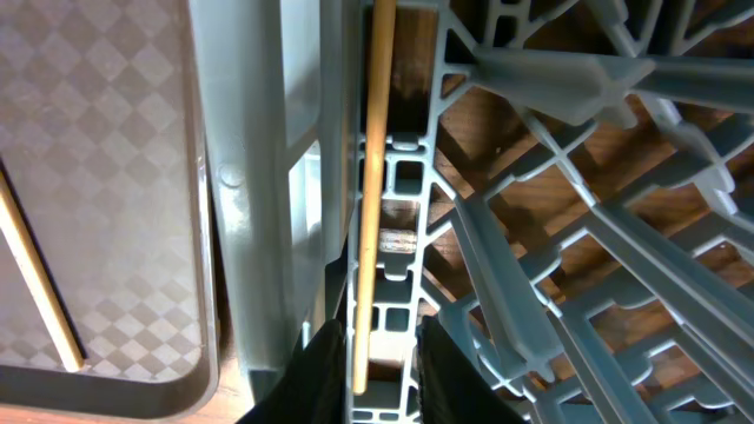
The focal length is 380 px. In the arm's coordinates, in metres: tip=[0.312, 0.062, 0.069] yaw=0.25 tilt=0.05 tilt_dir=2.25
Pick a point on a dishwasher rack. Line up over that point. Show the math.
Dishwasher rack: at (253, 177)
Spot straight below the gripper: (377, 239)
Gap right in the picture ≈ -0.018 m
Gap up in the picture ≈ 0.051 m
Picture right, in the arm's axes = (cos(yaw), sin(yaw)) = (cos(0.25), sin(0.25)) = (0.969, 0.247)
Picture up, in the arm's axes = (-sin(yaw), cos(yaw)) = (-0.247, 0.969)
Move = gap right · picture right + gap up · picture up = -0.018 · (0.969, 0.247) + 0.051 · (-0.247, 0.969) = (-0.030, 0.045) m
New position = tip + move = (0.312, 0.062) + (-0.030, 0.045) = (0.282, 0.107) m
Length of the move = √((-0.030)² + 0.045²) = 0.054 m
Lined up before the move (within 0.02 m)? 0.054 ≥ 0.02, so no
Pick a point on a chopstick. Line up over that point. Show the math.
Chopstick: at (375, 177)
Spot straight below the gripper: (377, 239)
Gap right in the picture ≈ -0.002 m
Gap up in the picture ≈ 0.026 m
Picture right, in the arm's axes = (cos(yaw), sin(yaw)) = (cos(0.25), sin(0.25)) = (0.969, 0.247)
Picture up, in the arm's axes = (-sin(yaw), cos(yaw)) = (-0.247, 0.969)
Move = gap right · picture right + gap up · picture up = -0.002 · (0.969, 0.247) + 0.026 · (-0.247, 0.969) = (-0.008, 0.025) m
New position = tip + move = (0.312, 0.062) + (-0.008, 0.025) = (0.304, 0.087) m
Length of the move = √((-0.008)² + 0.025²) = 0.026 m
Lined up before the move (within 0.02 m)? 0.026 ≥ 0.02, so no
